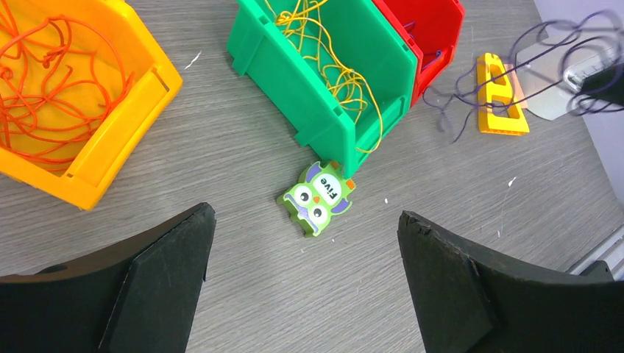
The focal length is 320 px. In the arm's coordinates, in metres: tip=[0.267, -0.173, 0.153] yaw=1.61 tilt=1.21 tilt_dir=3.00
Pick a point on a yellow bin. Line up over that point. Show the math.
Yellow bin: pixel (79, 184)
Spot straight below the gripper: (238, 242)
Gap right in the picture ≈ -0.112 m
Gap up in the picture ≈ 0.027 m
Picture right, in the arm's axes = (cos(yaw), sin(yaw)) = (cos(1.61), sin(1.61)) = (-0.039, 0.999)
Picture up, in the arm's axes = (-sin(yaw), cos(yaw)) = (-0.999, -0.039)
Move = gap right × picture right + gap up × picture up = -0.112 × (-0.039, 0.999) + 0.027 × (-0.999, -0.039) = (-0.023, -0.113) m
Goal = tip + move = (0.267, -0.173) + (-0.023, -0.113) = (0.244, -0.286) m
Length of the move = √((-0.023)² + (-0.113)²) = 0.115 m
Lined up already (within 0.02 m)? 0.115 ≥ 0.02, so no
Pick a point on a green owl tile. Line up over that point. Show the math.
Green owl tile: pixel (313, 200)
Spot straight below the gripper: (238, 242)
Gap right in the picture ≈ 0.062 m
Gap up in the picture ≈ 0.040 m
Picture right, in the arm's axes = (cos(yaw), sin(yaw)) = (cos(1.61), sin(1.61)) = (-0.039, 0.999)
Picture up, in the arm's axes = (-sin(yaw), cos(yaw)) = (-0.999, -0.039)
Move = gap right × picture right + gap up × picture up = 0.062 × (-0.039, 0.999) + 0.040 × (-0.999, -0.039) = (-0.042, 0.060) m
Goal = tip + move = (0.267, -0.173) + (-0.042, 0.060) = (0.225, -0.113) m
Length of the move = √((-0.042)² + 0.060²) = 0.073 m
Lined up already (within 0.02 m)? 0.073 ≥ 0.02, so no
